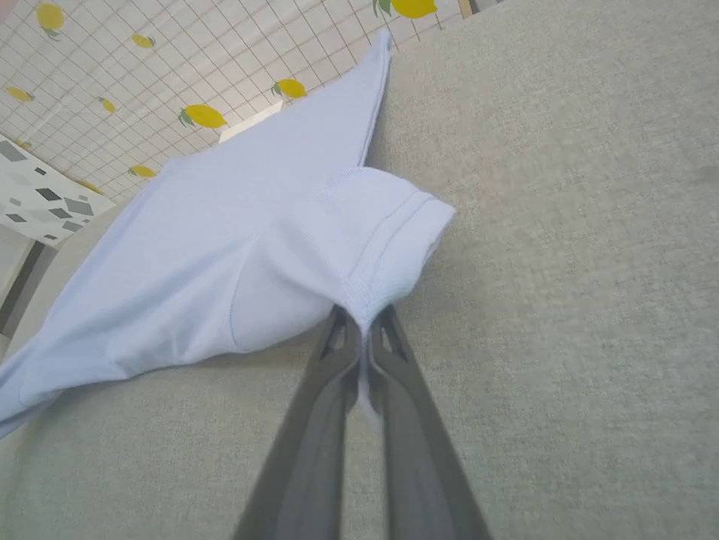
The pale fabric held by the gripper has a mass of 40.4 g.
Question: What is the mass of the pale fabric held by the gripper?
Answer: The pale fabric has a mass of 40.4 g.

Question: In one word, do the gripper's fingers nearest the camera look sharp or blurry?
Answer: Blurry

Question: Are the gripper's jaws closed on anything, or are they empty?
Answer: The jaws are closed on an edge of the pale fabric.

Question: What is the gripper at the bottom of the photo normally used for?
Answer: Grasping and moving objects

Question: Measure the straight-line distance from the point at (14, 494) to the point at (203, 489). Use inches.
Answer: Best guess: 10.8 inches.

